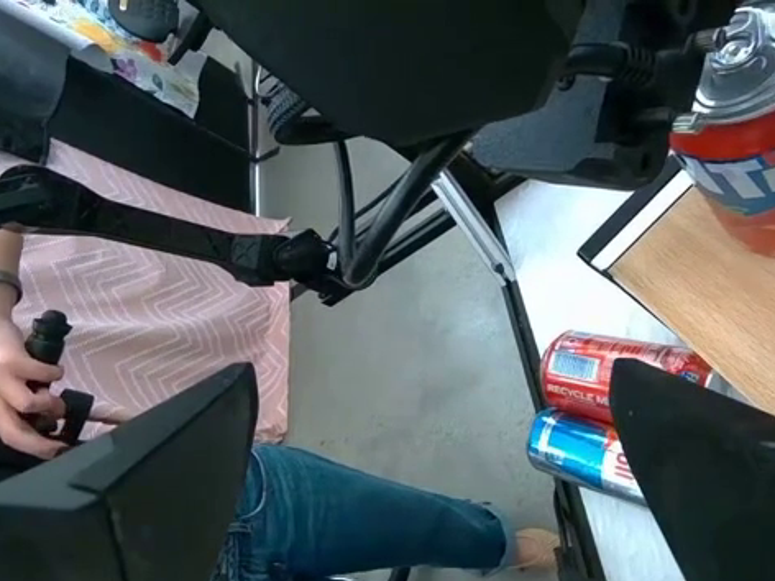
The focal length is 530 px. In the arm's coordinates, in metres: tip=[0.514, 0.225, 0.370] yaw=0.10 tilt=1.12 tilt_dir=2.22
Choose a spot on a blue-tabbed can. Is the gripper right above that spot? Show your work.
Blue-tabbed can: pixel (575, 450)
Going straight down, the gripper lands at: (760, 498)
Error right in the image ~ -0.130 m
Error up in the image ~ 0.057 m
Image right, in the arm's axes = (cos(yaw), sin(yaw)) = (cos(0.10), sin(0.10)) = (0.995, 0.100)
Image up, in the arm's axes = (-sin(yaw), cos(yaw)) = (-0.100, 0.995)
Move = error right * image right + error up * image up = -0.130 * (0.995, 0.100) + 0.057 * (-0.100, 0.995) = (-0.135, 0.044) m
New position = tip + move = (0.514, 0.225) + (-0.135, 0.044) = (0.379, 0.269) m
Length of the move = sqrt((-0.135)**2 + 0.044**2) = 0.142 m
Lined up (within 0.02 m)? 0.142 >= 0.02, so no
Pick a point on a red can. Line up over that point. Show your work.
Red can: pixel (582, 353)
Going straight down, the gripper lands at: (760, 498)
Error right in the image ~ -0.103 m
Error up in the image ~ 0.123 m
Image right, in the arm's axes = (cos(yaw), sin(yaw)) = (cos(0.10), sin(0.10)) = (0.995, 0.100)
Image up, in the arm's axes = (-sin(yaw), cos(yaw)) = (-0.100, 0.995)
Move = error right * image right + error up * image up = -0.103 * (0.995, 0.100) + 0.123 * (-0.100, 0.995) = (-0.115, 0.112) m
New position = tip + move = (0.514, 0.225) + (-0.115, 0.112) = (0.399, 0.337) m
Length of the move = sqrt((-0.115)**2 + 0.112**2) = 0.161 m
Lined up to begin with (within 0.02 m)? 0.161 >= 0.02, so no
